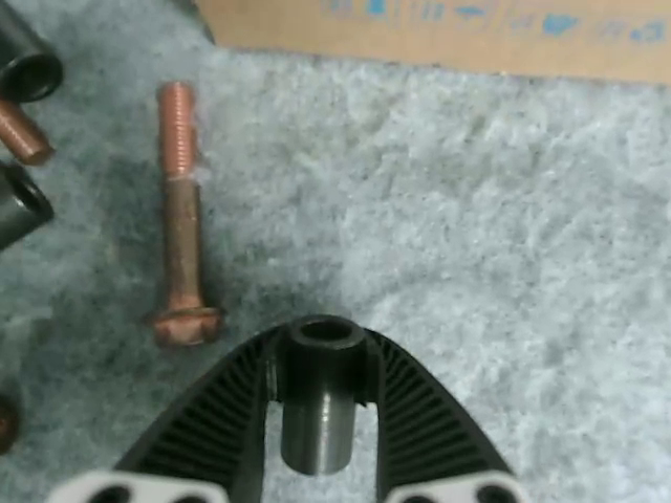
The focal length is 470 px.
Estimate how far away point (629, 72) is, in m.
0.14
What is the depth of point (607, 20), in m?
0.11
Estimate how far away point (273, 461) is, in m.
0.13
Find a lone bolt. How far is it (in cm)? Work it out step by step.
Position in the image: (184, 210)
Edges: (187, 345), (192, 91)
Span in pixels = √((192 − 187)² + (345 − 91)²) = 254 px
True span ≈ 7.2 cm
Distance from the camera = focal length × true span ÷ span in pixels = 470 × 7.2 ÷ 254 = 13.3 cm
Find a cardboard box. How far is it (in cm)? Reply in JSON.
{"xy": [440, 31], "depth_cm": 12.2}
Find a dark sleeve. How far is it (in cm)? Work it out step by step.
Position in the image: (320, 414)
Edges: (321, 315), (321, 474)
Span in pixels = 474 − 315 = 159 px
True span ≈ 3.6 cm
Distance from the camera = focal length × true span ÷ span in pixels = 470 × 3.6 ÷ 159 = 10.6 cm
